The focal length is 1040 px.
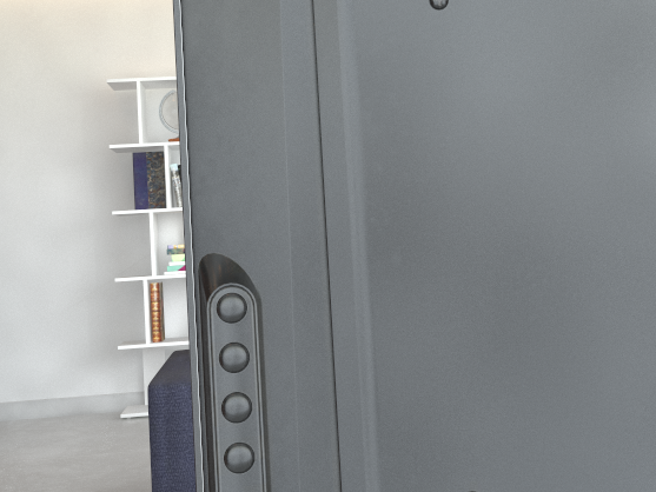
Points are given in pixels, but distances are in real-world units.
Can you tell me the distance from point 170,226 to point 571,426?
5622 mm

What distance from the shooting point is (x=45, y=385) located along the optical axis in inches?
233

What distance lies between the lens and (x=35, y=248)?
19.4 feet

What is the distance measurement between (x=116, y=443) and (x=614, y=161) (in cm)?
475

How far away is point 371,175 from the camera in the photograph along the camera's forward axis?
0.44m

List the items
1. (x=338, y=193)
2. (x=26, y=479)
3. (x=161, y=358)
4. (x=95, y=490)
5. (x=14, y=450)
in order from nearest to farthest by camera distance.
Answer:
1. (x=338, y=193)
2. (x=95, y=490)
3. (x=26, y=479)
4. (x=14, y=450)
5. (x=161, y=358)

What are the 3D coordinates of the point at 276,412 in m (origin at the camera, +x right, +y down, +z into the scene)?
(-0.02, 0.07, 0.45)

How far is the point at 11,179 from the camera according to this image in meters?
5.91

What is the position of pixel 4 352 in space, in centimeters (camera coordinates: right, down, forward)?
(-178, 58, 591)

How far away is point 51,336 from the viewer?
5.93 m

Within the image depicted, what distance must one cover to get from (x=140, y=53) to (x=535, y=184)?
5738 mm

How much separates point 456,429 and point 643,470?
0.27ft

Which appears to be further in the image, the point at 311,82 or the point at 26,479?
the point at 26,479

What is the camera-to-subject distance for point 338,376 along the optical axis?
1.46 ft

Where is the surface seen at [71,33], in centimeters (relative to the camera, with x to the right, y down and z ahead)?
(-146, -121, 593)

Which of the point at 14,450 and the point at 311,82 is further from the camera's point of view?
the point at 14,450

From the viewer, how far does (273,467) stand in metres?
0.45

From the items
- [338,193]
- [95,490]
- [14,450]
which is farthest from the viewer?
[14,450]

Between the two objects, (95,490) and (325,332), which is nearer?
(325,332)

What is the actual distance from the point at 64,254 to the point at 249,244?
5665 millimetres

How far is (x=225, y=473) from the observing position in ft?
1.47

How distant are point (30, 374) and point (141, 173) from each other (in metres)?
1.28

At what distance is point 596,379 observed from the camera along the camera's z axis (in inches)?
17.6
